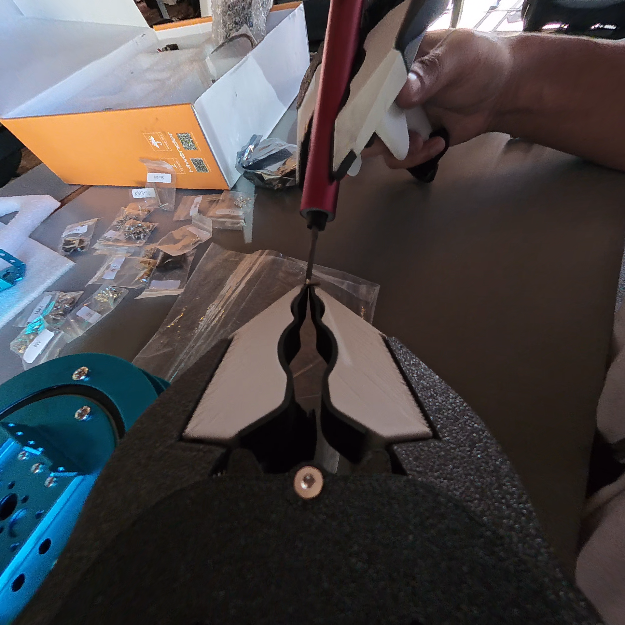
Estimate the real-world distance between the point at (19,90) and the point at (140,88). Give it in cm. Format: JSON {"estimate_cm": 16.4}
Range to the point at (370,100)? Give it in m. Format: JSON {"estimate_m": 0.132}
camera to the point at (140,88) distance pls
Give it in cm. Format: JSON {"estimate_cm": 35.0}
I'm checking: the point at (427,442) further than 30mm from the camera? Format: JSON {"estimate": true}
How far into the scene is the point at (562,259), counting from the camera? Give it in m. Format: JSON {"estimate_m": 0.199}
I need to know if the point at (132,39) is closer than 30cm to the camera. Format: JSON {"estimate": false}
